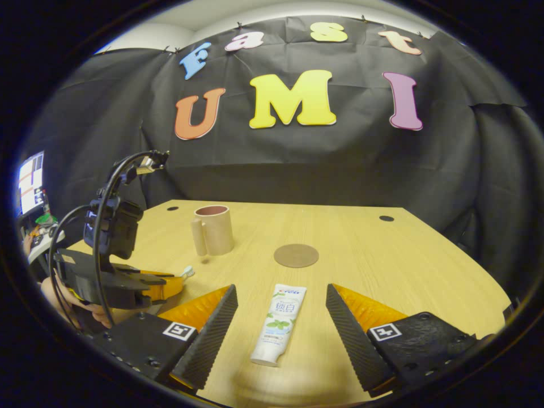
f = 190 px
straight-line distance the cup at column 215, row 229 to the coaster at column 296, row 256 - 175mm
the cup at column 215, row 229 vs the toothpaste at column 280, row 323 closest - the toothpaste
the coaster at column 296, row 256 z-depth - 354mm
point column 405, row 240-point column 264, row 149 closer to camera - point column 405, row 240
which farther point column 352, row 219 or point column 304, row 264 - point column 352, row 219
